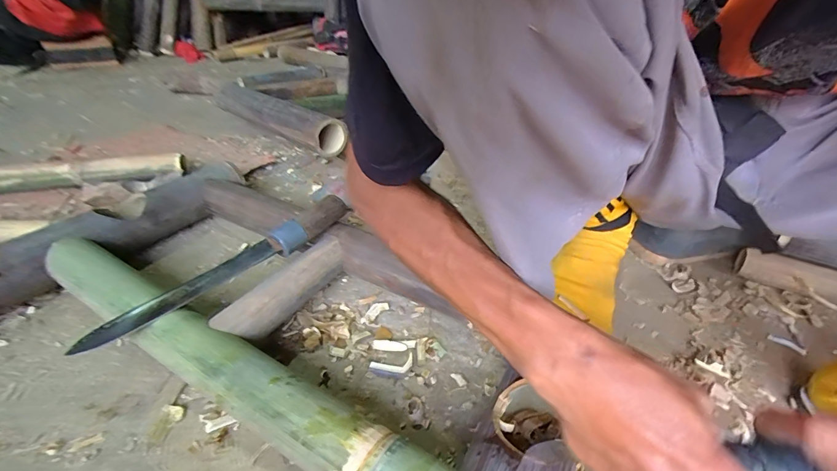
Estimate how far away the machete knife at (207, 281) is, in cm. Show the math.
Edges: (76, 354), (344, 199)
Actual span across the line of sight ≈ 37.3 cm
Span in pixels = √((344 − 76)² + (354 − 199)²) = 310 px
Focal length ≈ 380 px
Distance = focal length × actual span / span in pixels = 380 × 37.3 / 310 = 45.7 cm
